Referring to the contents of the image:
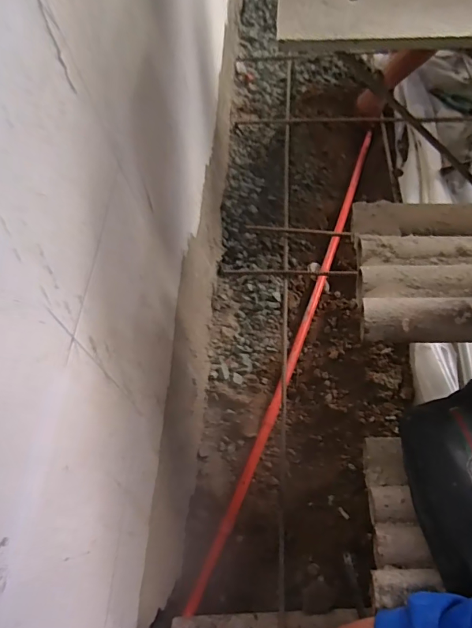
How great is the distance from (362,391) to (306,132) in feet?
2.917

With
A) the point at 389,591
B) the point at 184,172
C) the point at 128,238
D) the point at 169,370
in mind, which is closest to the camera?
the point at 389,591

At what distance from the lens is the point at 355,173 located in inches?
52.62

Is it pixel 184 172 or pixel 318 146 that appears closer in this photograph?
pixel 184 172

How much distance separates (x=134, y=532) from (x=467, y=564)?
39.4 centimetres

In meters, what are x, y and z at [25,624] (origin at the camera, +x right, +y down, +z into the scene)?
(-0.162, 0.245, 0.335)

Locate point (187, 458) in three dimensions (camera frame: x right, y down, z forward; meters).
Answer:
(-0.082, 0.266, 0.767)

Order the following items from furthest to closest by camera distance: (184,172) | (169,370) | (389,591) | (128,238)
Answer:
(184,172) → (169,370) → (128,238) → (389,591)

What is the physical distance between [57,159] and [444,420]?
0.469m

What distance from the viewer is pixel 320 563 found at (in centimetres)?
60.9

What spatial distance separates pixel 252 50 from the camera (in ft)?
6.010

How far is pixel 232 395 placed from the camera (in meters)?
0.889

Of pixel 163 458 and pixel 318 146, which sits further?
pixel 318 146

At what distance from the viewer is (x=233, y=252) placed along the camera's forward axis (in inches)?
46.61

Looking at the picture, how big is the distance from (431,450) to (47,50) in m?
0.537

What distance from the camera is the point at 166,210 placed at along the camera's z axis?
0.792 meters

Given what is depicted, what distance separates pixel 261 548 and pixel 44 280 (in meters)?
0.586

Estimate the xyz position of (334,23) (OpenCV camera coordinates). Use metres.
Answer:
(0.109, -0.287, 0.489)

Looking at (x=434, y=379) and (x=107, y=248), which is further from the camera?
(x=434, y=379)

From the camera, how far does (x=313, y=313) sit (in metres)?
1.032

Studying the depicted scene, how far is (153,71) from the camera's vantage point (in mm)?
795

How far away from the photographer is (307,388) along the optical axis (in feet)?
3.049

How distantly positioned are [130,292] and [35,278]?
197mm
